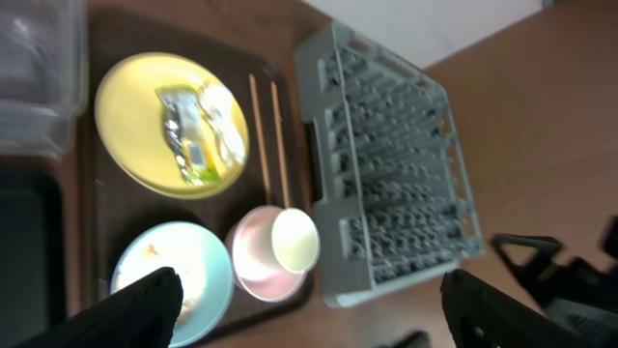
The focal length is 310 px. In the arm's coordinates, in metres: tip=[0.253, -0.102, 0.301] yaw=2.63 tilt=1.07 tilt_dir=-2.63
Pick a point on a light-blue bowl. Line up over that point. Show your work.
Light-blue bowl: at (205, 317)
Where the gripper would land: (91, 295)
Error right in the image ≈ 0.105 m
Error up in the image ≈ -0.019 m
Image right, in the arm's axes = (cos(yaw), sin(yaw)) = (cos(2.63), sin(2.63)) = (-0.872, 0.490)
Image up, in the arm's axes = (-sin(yaw), cos(yaw)) = (-0.490, -0.872)
Move = error right × image right + error up × image up = 0.105 × (-0.872, 0.490) + (-0.019) × (-0.490, -0.872) = (-0.082, 0.068) m
New position = tip + move = (0.253, -0.102) + (-0.082, 0.068) = (0.171, -0.034) m
Length of the move = √((-0.082)² + 0.068²) = 0.107 m
Lined up before moving (within 0.02 m)? 0.107 ≥ 0.02, so no
